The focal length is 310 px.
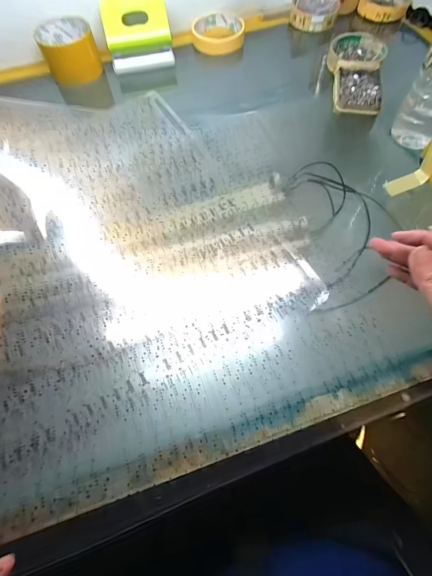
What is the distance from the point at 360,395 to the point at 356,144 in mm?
607

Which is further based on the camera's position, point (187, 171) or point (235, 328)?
point (187, 171)

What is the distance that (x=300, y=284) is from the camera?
31.3 centimetres

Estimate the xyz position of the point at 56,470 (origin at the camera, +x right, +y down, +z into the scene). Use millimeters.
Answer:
(-123, 141, 235)

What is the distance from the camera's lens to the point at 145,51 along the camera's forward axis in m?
0.486

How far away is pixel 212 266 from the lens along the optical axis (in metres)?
0.327

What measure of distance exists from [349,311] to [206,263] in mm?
152

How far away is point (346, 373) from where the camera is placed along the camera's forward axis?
274 mm

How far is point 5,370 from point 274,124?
0.678 metres

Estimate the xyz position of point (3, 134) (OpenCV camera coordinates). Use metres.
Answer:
(-0.210, -0.152, 0.301)

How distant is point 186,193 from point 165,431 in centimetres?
26.1

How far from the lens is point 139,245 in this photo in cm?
33.1

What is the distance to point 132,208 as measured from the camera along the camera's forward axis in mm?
345

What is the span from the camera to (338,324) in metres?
0.294

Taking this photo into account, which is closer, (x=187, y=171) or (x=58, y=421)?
(x=58, y=421)

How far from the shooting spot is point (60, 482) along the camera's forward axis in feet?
0.759

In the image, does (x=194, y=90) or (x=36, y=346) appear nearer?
(x=36, y=346)

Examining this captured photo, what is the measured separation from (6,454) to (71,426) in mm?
50

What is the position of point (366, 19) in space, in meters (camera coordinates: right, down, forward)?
(0.276, -0.491, 0.559)

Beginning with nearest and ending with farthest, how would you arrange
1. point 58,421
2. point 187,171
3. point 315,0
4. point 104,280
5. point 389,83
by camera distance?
1. point 58,421
2. point 104,280
3. point 187,171
4. point 315,0
5. point 389,83

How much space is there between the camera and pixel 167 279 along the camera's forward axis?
31.7 centimetres

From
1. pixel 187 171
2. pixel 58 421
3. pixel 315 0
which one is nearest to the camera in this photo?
pixel 58 421

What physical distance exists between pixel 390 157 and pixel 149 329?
2.049 feet
